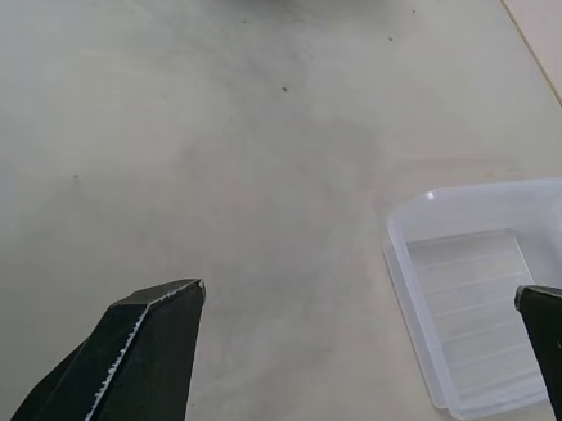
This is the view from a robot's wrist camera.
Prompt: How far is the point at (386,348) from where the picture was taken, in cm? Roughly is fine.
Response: 23 cm

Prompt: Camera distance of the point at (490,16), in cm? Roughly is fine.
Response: 38 cm

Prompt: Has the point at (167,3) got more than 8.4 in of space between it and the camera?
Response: Yes

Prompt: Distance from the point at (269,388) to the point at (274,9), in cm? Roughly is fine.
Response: 22 cm

